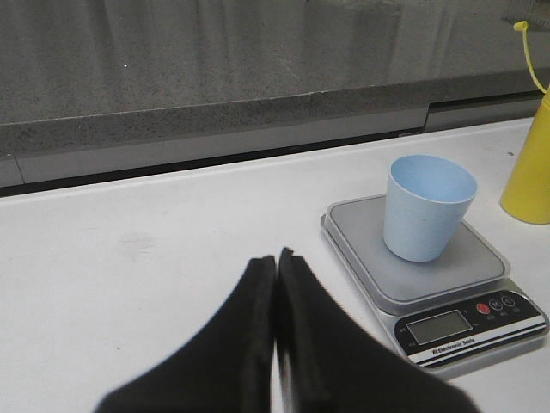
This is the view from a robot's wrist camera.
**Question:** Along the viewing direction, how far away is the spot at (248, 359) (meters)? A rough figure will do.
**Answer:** 0.07

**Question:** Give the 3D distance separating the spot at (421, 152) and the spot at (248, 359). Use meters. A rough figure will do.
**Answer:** 0.62

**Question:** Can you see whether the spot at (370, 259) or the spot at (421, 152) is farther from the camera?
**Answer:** spot at (421, 152)

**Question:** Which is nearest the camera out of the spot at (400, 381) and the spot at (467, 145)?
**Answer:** spot at (400, 381)

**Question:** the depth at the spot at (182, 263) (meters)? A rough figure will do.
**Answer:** 0.44

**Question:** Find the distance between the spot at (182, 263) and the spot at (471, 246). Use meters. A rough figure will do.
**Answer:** 0.30

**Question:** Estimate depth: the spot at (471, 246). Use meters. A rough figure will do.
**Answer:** 0.43

